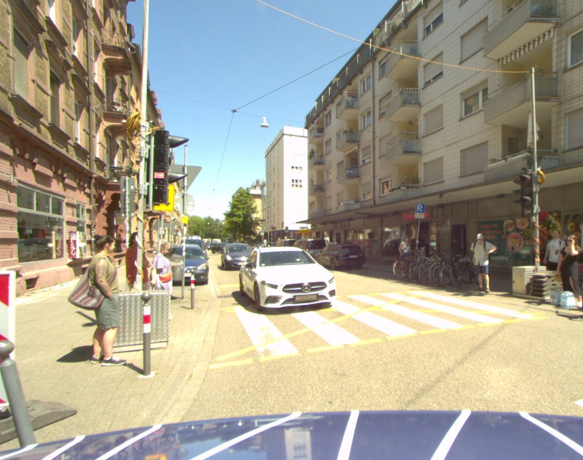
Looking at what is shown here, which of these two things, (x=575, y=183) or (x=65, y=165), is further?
(x=65, y=165)

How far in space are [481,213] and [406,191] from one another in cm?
466

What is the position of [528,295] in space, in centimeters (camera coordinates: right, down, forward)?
(595, 164, 717)

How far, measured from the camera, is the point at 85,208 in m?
16.4

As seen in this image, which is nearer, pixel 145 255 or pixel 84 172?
pixel 145 255

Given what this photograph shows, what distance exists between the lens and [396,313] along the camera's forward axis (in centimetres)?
734

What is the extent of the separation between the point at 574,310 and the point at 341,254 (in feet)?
39.1

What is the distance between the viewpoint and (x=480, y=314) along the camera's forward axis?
22.6 ft

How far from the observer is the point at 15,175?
36.7 feet

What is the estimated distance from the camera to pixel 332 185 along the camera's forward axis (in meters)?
31.1

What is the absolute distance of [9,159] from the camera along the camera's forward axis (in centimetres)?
1076

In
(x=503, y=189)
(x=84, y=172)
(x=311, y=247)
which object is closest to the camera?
(x=503, y=189)

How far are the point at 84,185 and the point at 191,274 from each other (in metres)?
7.60

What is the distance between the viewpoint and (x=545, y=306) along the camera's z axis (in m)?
6.81

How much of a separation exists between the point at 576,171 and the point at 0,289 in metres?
15.3

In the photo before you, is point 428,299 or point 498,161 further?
point 498,161

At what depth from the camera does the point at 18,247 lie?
13772 mm

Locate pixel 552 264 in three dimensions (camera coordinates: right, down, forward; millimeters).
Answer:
(7224, 926, 7827)

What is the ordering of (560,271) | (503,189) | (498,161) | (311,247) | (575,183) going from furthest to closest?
(311,247) → (498,161) → (503,189) → (575,183) → (560,271)

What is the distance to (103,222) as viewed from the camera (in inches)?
791

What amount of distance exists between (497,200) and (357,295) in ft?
26.5

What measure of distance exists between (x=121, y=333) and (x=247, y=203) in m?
69.4

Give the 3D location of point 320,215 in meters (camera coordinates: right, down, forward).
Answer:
(3.27, -1.41, 32.98)
